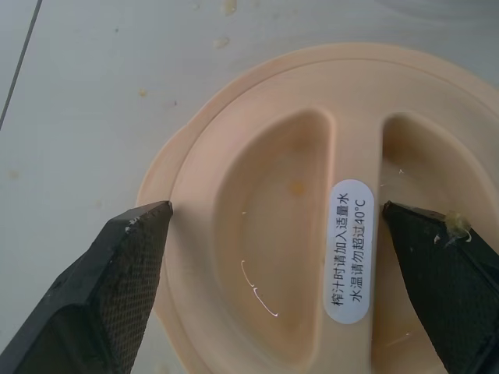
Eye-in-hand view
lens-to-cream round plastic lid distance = 0.096 m
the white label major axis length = 0.039 m
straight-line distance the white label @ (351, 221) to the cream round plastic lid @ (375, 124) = 0.034 m
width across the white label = 0.012 m
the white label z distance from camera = 0.084 m
